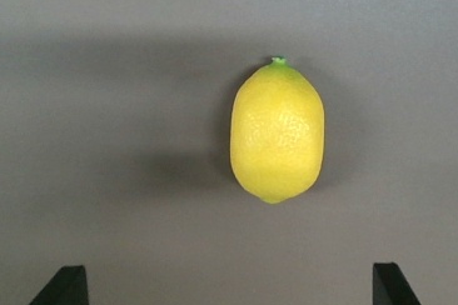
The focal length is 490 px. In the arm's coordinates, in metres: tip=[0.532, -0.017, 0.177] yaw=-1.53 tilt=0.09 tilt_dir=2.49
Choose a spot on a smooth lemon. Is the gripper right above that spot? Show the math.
Smooth lemon: pixel (278, 131)
Going straight down, the gripper lands at: (255, 154)
Error right in the image: about 0.015 m
Error up in the image: about 0.014 m
Image right, in the arm's axes = (cos(yaw), sin(yaw)) = (cos(-1.53), sin(-1.53)) = (0.041, -0.999)
Image up, in the arm's axes = (-sin(yaw), cos(yaw)) = (0.999, 0.041)
Move = error right * image right + error up * image up = 0.015 * (0.041, -0.999) + 0.014 * (0.999, 0.041) = (0.015, -0.014) m
Goal = tip + move = (0.532, -0.017) + (0.015, -0.014) = (0.547, -0.031) m
Length of the move = sqrt(0.015^2 + (-0.014)^2) = 0.021 m
Lined up (within 0.02 m)? 0.021 >= 0.02, so no
